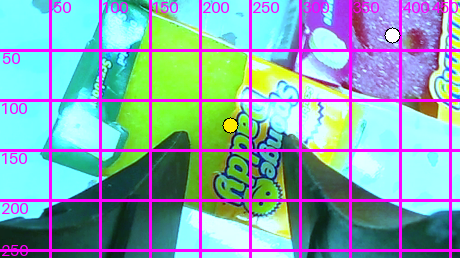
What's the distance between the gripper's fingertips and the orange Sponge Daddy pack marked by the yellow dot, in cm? 0.7 cm
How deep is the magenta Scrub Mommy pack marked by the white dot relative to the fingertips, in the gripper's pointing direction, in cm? 6.2 cm
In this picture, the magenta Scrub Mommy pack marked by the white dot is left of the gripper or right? right
